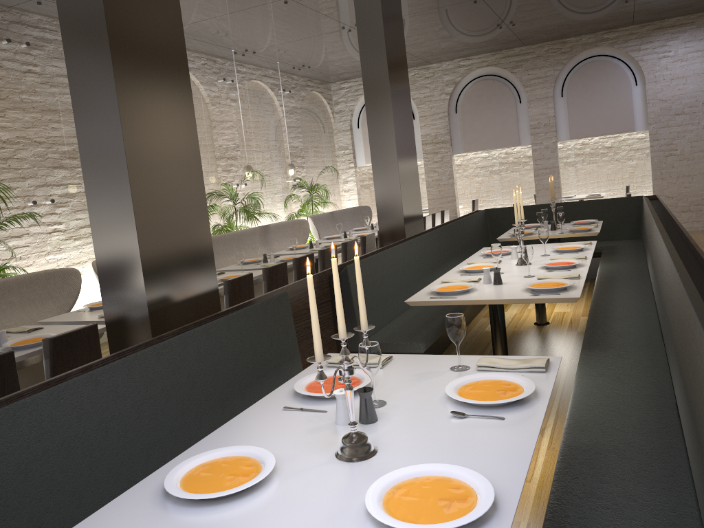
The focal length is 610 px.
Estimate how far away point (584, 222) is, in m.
7.46
